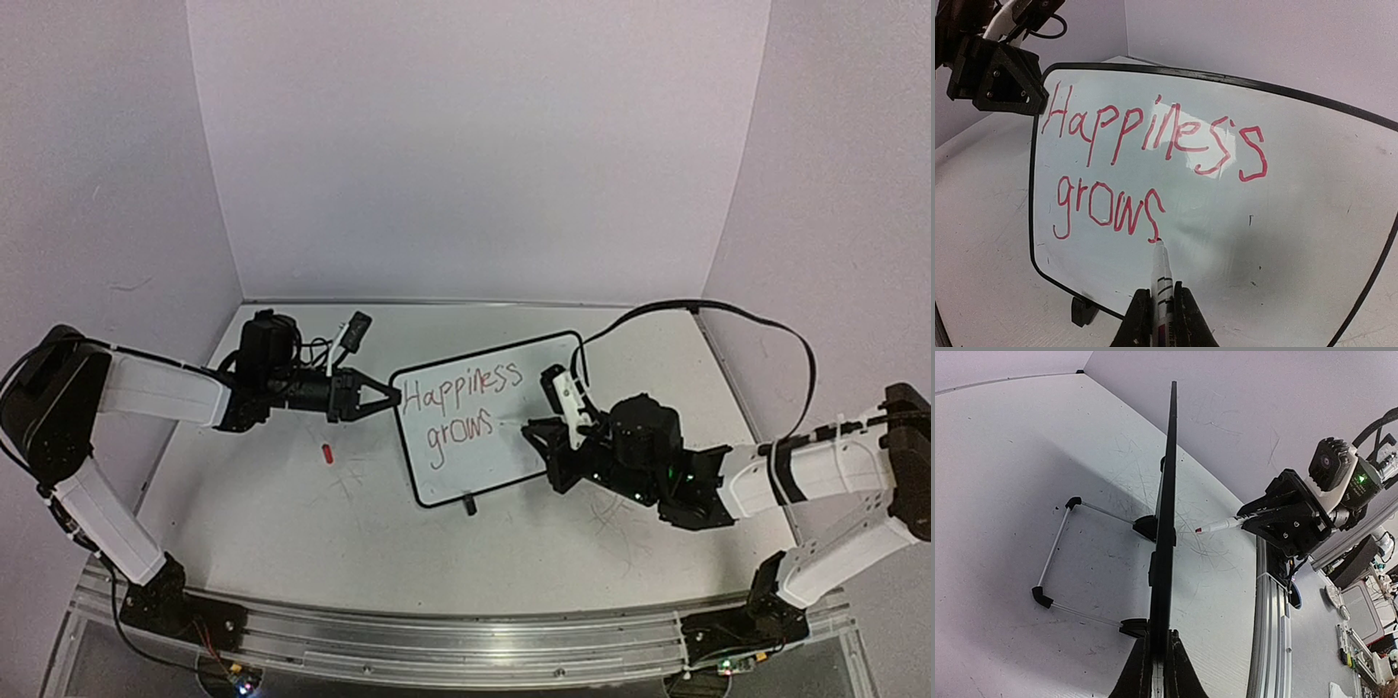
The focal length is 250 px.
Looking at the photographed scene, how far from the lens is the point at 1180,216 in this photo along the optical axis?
0.538ft

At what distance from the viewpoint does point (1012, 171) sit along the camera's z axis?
372 mm

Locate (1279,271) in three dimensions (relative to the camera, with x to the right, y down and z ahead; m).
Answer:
(0.079, 0.065, 0.146)

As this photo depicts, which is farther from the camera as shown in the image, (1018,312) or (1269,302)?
(1018,312)

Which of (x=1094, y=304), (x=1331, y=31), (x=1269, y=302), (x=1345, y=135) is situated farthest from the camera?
(x=1331, y=31)

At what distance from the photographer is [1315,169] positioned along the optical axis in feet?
0.43

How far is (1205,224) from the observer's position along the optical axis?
159mm

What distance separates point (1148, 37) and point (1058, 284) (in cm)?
73.3

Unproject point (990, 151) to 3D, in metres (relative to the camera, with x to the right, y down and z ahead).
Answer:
(-0.341, -0.045, 0.415)

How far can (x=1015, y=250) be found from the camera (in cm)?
27.0

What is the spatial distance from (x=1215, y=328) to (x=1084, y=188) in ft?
0.50

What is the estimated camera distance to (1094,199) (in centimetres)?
18.7

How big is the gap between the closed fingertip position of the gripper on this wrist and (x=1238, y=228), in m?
0.08

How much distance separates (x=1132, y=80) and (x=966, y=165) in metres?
0.43

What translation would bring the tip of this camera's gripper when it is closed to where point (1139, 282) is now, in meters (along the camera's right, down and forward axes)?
(-0.020, 0.034, 0.090)

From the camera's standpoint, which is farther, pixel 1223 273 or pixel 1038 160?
pixel 1038 160

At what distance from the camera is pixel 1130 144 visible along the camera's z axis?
17.0 centimetres

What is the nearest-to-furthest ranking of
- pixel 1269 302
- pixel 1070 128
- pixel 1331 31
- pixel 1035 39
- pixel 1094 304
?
pixel 1269 302
pixel 1070 128
pixel 1094 304
pixel 1331 31
pixel 1035 39

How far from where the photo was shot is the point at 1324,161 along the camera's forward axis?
0.420ft

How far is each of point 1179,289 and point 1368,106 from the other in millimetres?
548

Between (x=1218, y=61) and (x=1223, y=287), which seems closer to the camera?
(x=1223, y=287)

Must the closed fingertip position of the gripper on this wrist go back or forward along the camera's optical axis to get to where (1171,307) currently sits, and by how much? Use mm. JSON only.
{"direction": "back", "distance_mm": 18}

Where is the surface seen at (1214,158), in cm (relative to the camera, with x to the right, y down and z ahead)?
(3.3, -1.0, 15.1)

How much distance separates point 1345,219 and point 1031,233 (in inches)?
10.45

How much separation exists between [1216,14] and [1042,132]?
535 mm

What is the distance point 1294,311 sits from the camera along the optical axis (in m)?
0.14

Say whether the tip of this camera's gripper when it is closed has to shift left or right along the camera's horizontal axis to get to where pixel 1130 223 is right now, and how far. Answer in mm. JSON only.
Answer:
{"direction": "left", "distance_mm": 25}
